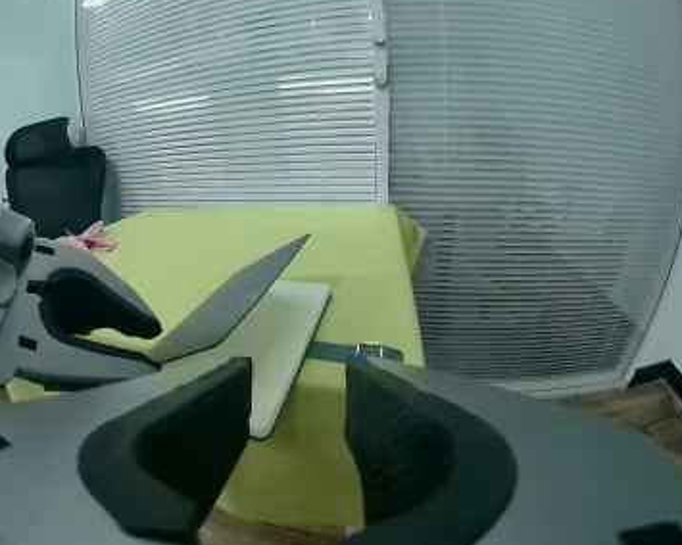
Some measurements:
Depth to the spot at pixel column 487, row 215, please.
0.754 m
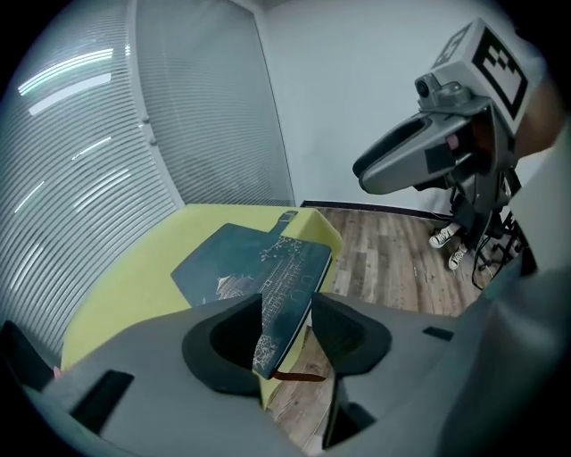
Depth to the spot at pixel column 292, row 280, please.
0.130 m
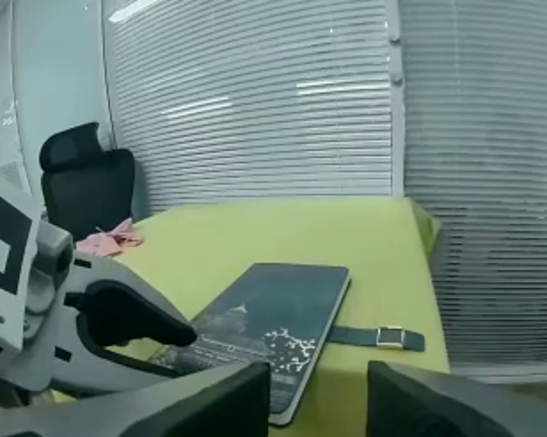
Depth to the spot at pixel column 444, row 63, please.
0.542 m
